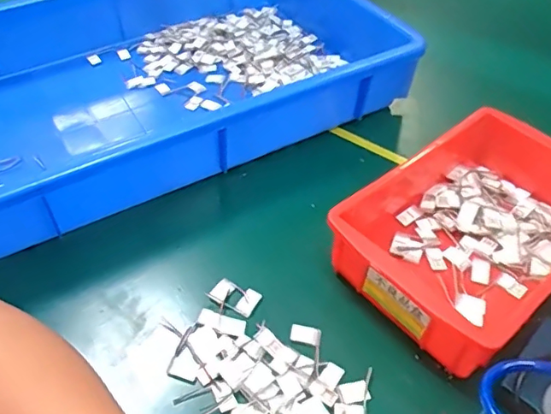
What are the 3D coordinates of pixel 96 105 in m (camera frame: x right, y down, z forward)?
(-0.185, -0.105, 0.523)

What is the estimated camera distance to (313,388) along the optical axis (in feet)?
1.11

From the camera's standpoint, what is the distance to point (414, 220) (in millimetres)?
429

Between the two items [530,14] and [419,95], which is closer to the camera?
[530,14]

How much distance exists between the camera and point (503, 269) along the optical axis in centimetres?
40.0

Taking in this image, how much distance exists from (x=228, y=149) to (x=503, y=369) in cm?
25.8

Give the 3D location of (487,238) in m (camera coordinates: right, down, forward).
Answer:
(0.164, 0.024, 0.418)

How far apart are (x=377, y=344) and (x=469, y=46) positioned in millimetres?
600

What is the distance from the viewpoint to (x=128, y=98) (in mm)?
531

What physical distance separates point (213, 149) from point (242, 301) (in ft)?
0.42

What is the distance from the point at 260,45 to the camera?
23.07 inches

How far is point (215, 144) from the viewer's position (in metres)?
0.42

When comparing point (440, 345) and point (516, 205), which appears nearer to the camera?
point (440, 345)

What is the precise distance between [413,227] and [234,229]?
0.14 meters

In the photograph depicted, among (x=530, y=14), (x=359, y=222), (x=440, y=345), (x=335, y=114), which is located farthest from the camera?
(x=530, y=14)

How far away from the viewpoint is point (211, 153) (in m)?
0.43

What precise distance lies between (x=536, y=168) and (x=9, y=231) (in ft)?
1.35

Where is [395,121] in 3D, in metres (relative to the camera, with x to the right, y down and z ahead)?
(0.122, -0.088, 0.538)

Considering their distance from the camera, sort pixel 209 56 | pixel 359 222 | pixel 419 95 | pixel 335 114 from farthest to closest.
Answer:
pixel 419 95 > pixel 209 56 > pixel 335 114 > pixel 359 222

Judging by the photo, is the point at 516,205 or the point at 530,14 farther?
the point at 530,14

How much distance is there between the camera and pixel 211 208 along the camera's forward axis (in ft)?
1.45

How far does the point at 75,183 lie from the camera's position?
363 mm

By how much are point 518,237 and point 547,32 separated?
1.525 feet
